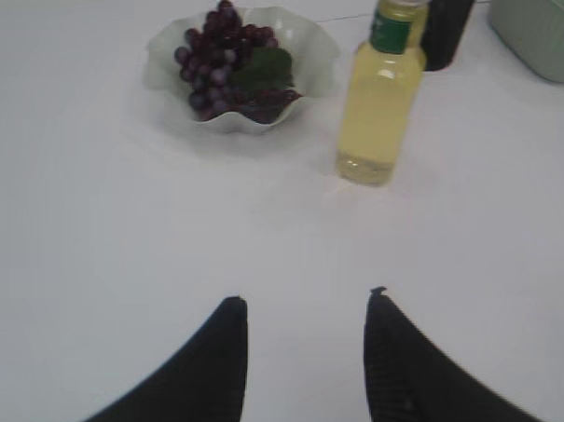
**Question:** Am I to the right of the bottle at pixel (378, 111), meaning I should slide left? Write 1 for yes and 0 for no.
**Answer:** 0

**Question:** From where this photo was taken, how far away is the bottle at pixel (378, 111)? Tell me briefly.
**Answer:** It's roughly 39.7 centimeters from the lens.

